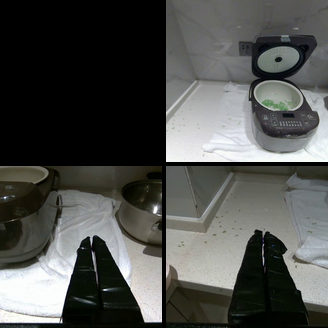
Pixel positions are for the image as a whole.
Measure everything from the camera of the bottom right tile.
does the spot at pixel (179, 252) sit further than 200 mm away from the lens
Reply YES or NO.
YES.
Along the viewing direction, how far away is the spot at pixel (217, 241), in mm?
451 mm.
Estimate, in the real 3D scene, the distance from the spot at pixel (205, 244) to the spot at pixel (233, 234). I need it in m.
0.09 m.
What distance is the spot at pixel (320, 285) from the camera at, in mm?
348 mm.
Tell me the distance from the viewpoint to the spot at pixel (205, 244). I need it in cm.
44 cm.
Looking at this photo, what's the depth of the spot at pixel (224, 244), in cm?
44 cm.
